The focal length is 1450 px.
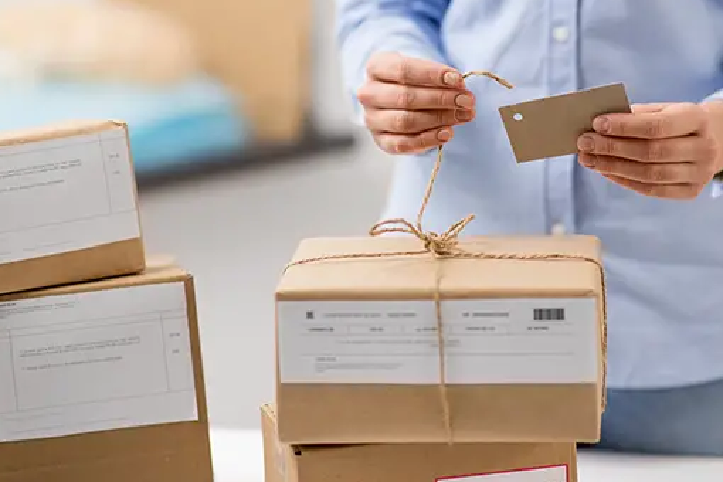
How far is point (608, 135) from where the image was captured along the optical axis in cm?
115

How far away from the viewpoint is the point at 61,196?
46.1 inches

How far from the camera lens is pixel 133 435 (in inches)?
47.8

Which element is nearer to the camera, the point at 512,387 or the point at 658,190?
the point at 512,387

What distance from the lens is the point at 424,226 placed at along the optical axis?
1438mm

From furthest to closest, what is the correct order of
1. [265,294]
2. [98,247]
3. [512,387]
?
[265,294]
[98,247]
[512,387]

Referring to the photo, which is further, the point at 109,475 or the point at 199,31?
the point at 199,31

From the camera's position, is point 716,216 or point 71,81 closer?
point 716,216

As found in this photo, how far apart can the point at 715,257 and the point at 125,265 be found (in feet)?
1.82

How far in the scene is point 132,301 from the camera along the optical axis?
47.0 inches

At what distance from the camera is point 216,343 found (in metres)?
3.07

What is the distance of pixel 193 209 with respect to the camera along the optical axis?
3565mm

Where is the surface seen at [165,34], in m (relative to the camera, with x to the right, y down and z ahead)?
(-0.50, -0.53, 3.74)

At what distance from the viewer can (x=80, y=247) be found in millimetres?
1182

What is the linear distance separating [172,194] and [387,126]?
7.78ft

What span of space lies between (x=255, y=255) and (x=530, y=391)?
2.41 meters

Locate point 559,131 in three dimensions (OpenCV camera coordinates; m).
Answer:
(0.16, -0.09, 1.15)

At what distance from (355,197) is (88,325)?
2.51m

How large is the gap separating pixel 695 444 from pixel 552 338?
43 centimetres

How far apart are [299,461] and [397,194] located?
0.47 meters

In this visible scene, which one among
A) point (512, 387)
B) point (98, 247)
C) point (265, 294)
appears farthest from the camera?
point (265, 294)

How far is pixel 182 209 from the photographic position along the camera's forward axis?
3.56 meters

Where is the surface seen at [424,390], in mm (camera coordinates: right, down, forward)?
(44, 104, 1011)
